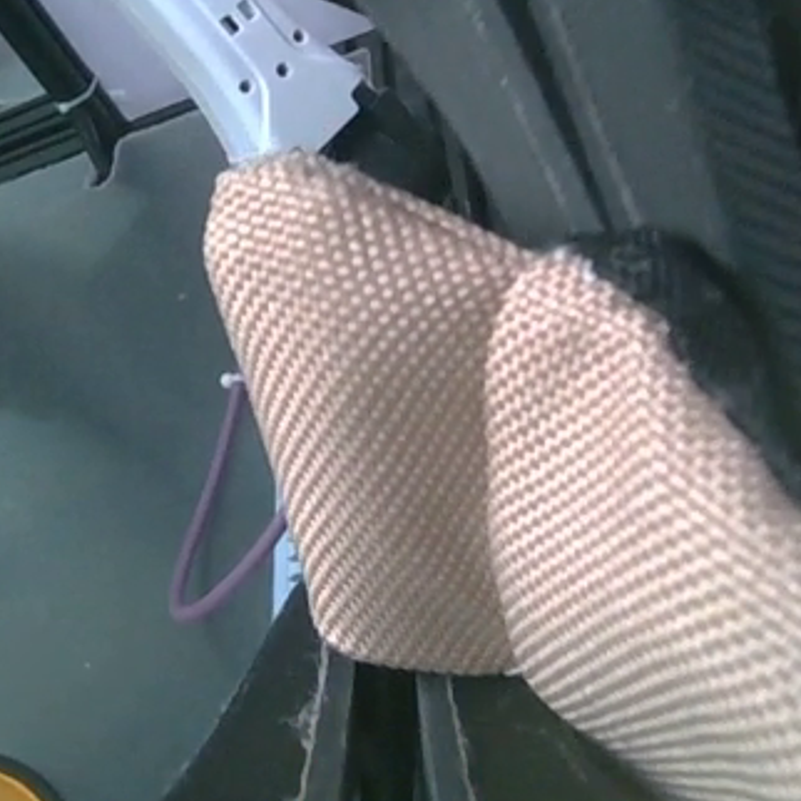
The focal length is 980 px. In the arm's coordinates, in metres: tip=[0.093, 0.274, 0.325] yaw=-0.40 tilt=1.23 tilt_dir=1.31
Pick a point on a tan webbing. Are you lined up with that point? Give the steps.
Tan webbing: at (568, 481)
Where the gripper would land if lowered straight down: (386, 623)
Gap right in the picture ≈ 0.024 m
Gap up in the picture ≈ -0.008 m, after correcting for the viewing angle (in raw pixels, the point is above the landing spot)
Picture right, in the arm's axes = (cos(yaw), sin(yaw)) = (cos(-0.40), sin(-0.40)) = (0.921, -0.389)
Picture up, in the arm's axes = (-sin(yaw), cos(yaw)) = (0.389, 0.921)
Move = gap right × picture right + gap up × picture up = 0.024 × (0.921, -0.389) + (-0.008) × (0.389, 0.921) = (0.019, -0.017) m
Goal = tip + move = (0.093, 0.274) + (0.019, -0.017) = (0.112, 0.257) m
Distance to move = √(0.019² + (-0.017)²) = 0.025 m
Lined up (within 0.02 m)? 0.025 ≥ 0.02, so no
